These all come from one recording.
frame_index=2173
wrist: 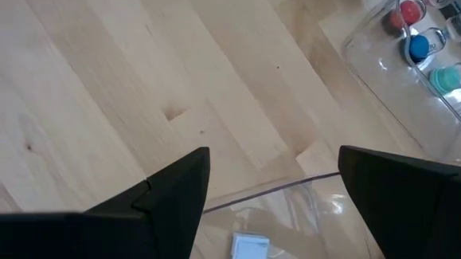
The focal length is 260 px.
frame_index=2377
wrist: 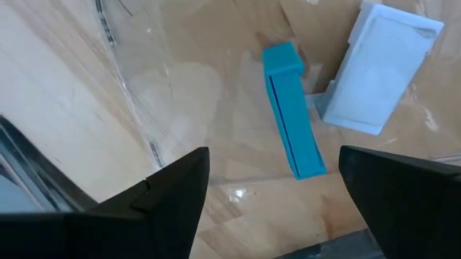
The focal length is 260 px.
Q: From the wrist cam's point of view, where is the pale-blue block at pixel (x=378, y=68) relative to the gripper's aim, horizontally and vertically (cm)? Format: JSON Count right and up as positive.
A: {"right_cm": 5, "up_cm": 3}
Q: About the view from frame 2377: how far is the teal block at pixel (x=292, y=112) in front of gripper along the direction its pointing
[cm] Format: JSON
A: {"value_cm": 1}
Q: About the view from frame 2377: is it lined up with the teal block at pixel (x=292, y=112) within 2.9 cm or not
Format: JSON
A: {"value": true}
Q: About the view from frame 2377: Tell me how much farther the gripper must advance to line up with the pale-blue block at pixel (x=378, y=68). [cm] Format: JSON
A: {"value_cm": 3}
